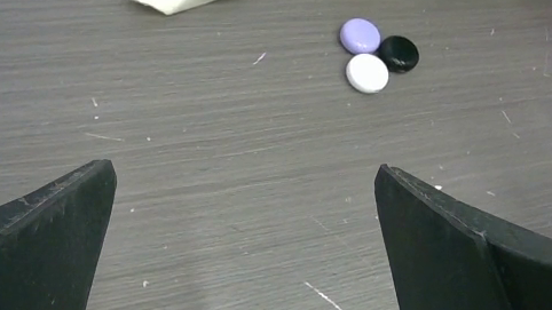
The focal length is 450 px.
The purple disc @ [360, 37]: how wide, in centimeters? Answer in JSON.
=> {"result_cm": 4.7}
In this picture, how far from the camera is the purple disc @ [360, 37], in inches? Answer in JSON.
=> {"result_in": 21.0}
